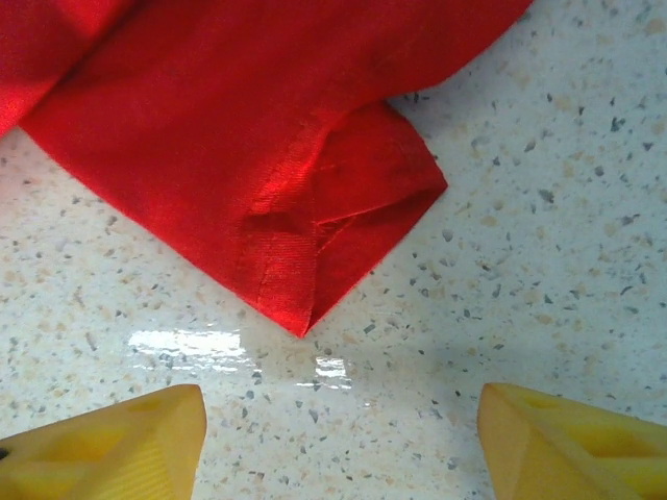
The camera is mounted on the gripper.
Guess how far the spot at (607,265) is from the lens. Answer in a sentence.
The estimated depth of the spot at (607,265) from the camera is 0.105 metres.
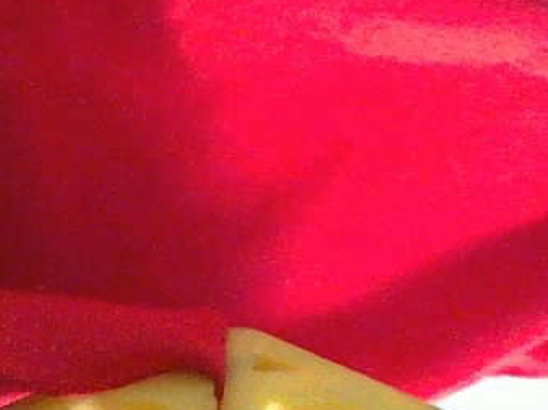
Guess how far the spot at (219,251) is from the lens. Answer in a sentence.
The estimated depth of the spot at (219,251) from the camera is 0.145 metres.
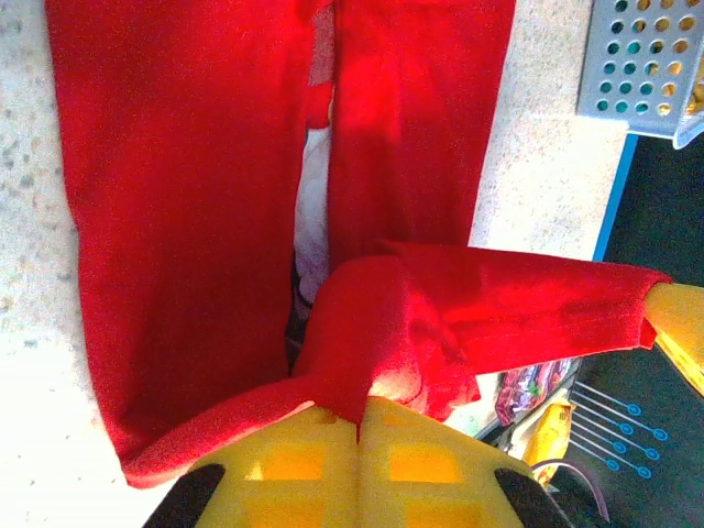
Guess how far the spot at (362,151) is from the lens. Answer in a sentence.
The estimated depth of the spot at (362,151) from the camera is 0.217 metres.
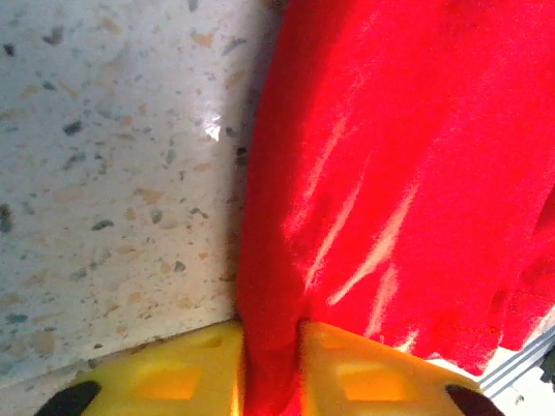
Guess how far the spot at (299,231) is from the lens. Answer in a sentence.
The estimated depth of the spot at (299,231) from the camera is 0.075 metres.
